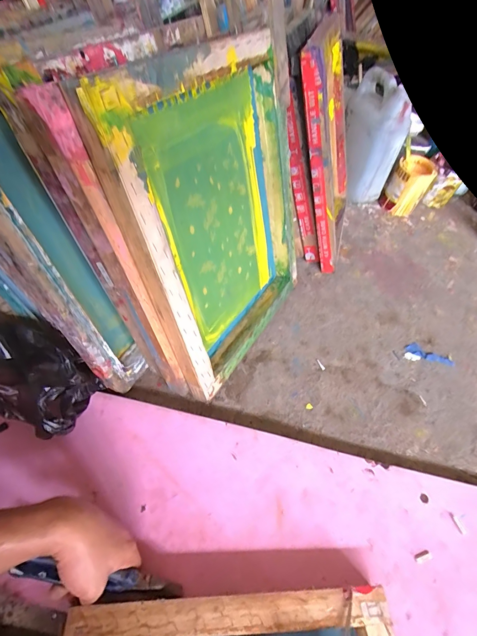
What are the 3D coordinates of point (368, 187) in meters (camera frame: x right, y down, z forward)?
(0.370, -0.371, 0.944)

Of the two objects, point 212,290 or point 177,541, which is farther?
point 212,290

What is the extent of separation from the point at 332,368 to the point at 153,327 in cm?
36.5

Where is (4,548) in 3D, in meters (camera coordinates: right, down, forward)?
(-0.222, 0.219, 0.314)

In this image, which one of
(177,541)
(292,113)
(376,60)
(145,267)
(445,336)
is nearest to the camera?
(145,267)

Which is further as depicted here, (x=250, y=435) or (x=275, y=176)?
(x=275, y=176)

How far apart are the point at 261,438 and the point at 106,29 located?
0.589 meters

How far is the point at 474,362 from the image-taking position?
2.286 ft

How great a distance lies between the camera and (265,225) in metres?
0.663

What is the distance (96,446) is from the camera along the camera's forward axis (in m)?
0.495

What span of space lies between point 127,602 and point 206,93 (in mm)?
630

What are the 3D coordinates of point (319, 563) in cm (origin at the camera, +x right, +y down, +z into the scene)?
(11.0, 33.3, 45.0)

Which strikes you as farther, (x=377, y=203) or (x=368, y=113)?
(x=377, y=203)

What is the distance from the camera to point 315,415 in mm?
596

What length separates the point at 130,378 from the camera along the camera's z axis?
56.7cm

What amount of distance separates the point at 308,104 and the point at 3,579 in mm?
803

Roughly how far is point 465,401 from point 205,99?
691 mm

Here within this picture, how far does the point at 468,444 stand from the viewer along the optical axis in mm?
584

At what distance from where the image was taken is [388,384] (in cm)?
64.9

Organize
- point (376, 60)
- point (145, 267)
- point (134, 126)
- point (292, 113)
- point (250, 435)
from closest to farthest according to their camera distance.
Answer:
1. point (134, 126)
2. point (145, 267)
3. point (250, 435)
4. point (292, 113)
5. point (376, 60)

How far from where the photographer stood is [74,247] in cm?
47.4

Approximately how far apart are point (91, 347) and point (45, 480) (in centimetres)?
19.3

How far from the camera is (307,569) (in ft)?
1.457
